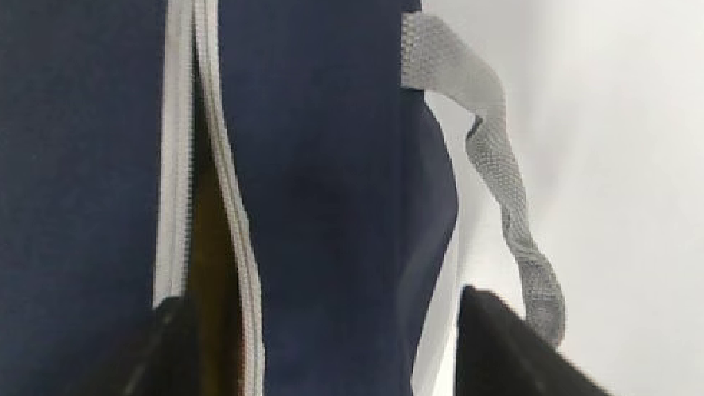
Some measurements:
bag pixel: column 313, row 164
